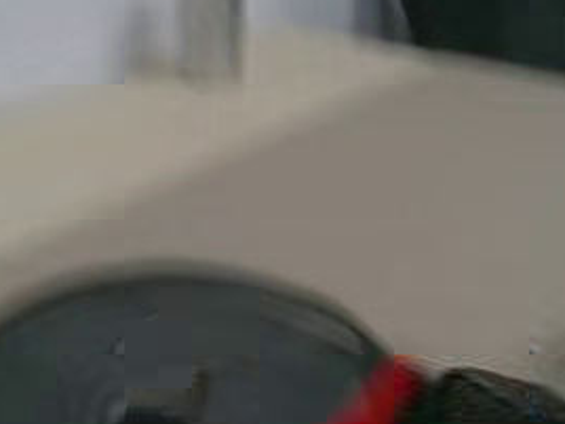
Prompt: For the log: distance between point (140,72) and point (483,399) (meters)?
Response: 0.684 m

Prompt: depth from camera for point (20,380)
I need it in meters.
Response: 0.313 m

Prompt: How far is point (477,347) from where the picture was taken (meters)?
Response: 0.364 m

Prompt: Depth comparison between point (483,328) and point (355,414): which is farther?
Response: Point (483,328)

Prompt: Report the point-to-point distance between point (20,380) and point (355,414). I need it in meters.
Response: 0.129 m

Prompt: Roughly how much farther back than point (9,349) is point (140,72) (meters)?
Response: 0.419 m

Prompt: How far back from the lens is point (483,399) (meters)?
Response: 0.097 m

